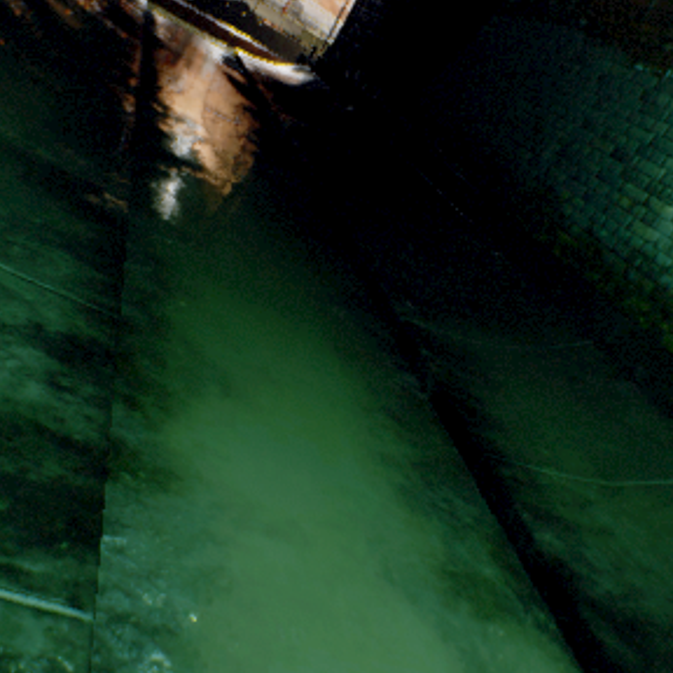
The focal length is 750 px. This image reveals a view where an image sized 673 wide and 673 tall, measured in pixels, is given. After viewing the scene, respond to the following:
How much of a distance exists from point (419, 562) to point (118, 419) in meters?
1.09

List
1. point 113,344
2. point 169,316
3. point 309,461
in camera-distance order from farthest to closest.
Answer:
point 169,316 > point 309,461 > point 113,344

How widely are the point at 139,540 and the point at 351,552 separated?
0.72 metres

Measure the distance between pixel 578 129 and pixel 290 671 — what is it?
5194 mm

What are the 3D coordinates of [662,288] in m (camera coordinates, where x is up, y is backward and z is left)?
(0.32, -4.65, -2.05)

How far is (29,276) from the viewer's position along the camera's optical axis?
2.47m

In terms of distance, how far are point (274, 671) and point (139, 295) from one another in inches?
67.9

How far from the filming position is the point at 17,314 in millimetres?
2250

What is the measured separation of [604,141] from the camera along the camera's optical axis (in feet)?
18.4

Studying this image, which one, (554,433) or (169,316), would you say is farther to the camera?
(554,433)

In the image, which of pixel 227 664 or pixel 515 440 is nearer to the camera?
pixel 227 664

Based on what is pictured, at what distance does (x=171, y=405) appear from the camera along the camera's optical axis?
2.55 meters

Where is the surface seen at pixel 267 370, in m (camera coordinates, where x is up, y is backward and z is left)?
(-0.13, -3.15, 0.29)

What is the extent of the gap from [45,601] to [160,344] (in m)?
1.44

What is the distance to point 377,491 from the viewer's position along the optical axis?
2.79 meters

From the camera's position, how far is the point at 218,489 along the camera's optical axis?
90.8 inches

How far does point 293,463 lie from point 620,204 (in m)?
3.64

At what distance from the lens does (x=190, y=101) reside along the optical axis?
283 inches

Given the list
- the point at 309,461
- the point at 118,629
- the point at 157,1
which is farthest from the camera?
the point at 157,1

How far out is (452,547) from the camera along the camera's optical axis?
2.74 m

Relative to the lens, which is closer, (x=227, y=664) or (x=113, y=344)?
(x=227, y=664)

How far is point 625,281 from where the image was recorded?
4.95 meters

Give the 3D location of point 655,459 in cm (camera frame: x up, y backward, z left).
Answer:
(-59, -377, -159)
